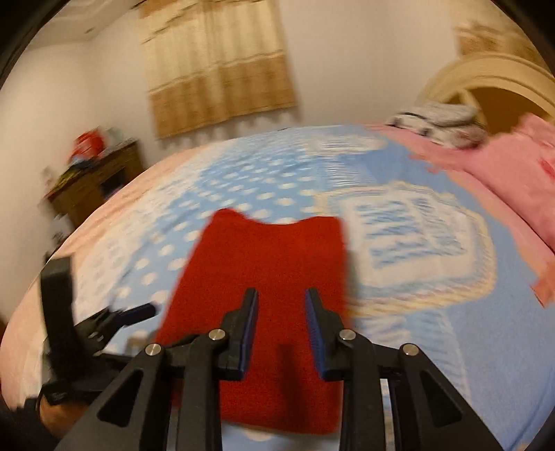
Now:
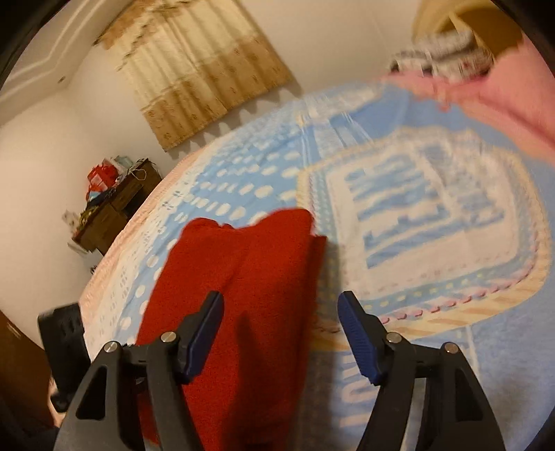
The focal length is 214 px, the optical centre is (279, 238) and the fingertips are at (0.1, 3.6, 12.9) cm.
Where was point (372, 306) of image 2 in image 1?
[381, 292]
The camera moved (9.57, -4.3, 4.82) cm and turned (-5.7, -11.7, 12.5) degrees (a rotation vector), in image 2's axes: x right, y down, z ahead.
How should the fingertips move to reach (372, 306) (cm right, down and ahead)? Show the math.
In image 1: (381, 292)
Lens distortion: too large to triangulate
Estimated depth ≈ 14.6 cm
Right of the camera ≈ 7.0 cm
Down from the camera ≈ 5.2 cm
Offset = (right, down, depth) − fingertips = (7.0, 5.2, 14.6) − (0.1, 3.6, 12.9) = (6.9, 1.6, 1.7) cm
Would the fingertips close on that exact spot? no
